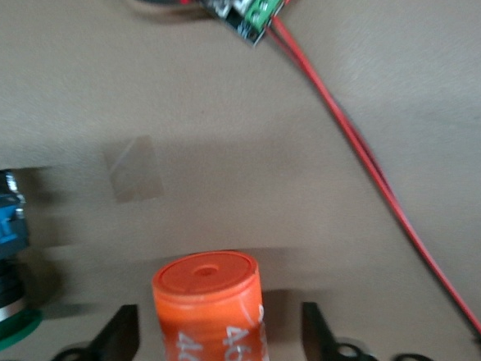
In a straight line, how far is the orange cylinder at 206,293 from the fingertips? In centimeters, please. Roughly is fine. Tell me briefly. The orange cylinder at 206,293 lies roughly 5 centimeters from the fingertips.
